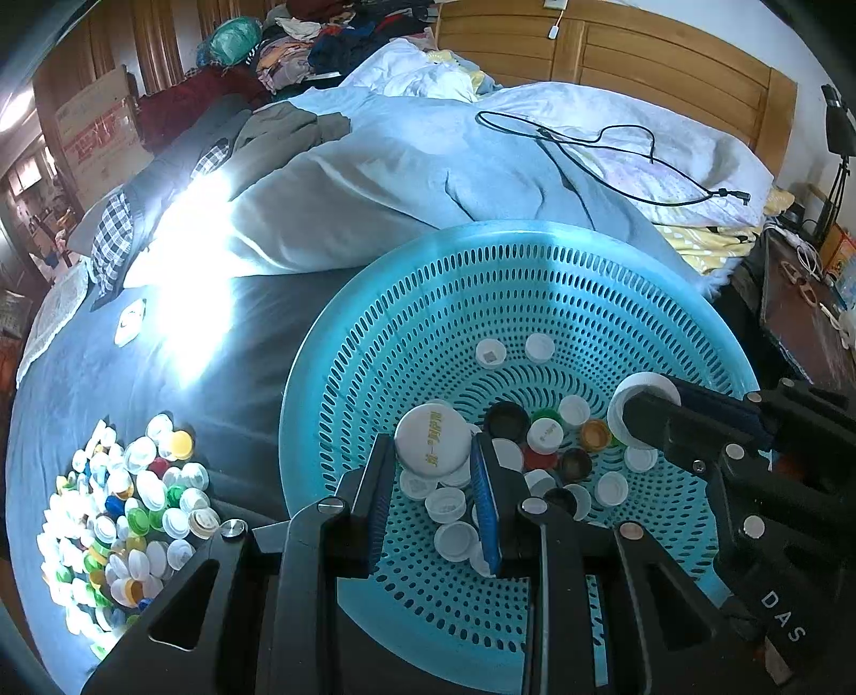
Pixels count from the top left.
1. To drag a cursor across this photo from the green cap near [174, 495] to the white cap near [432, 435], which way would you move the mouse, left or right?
right
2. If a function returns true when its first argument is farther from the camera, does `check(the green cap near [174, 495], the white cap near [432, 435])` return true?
yes
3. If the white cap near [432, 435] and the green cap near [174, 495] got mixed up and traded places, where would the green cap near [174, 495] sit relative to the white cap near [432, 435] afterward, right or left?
right
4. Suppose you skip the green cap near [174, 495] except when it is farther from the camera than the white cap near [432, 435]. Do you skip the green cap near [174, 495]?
no
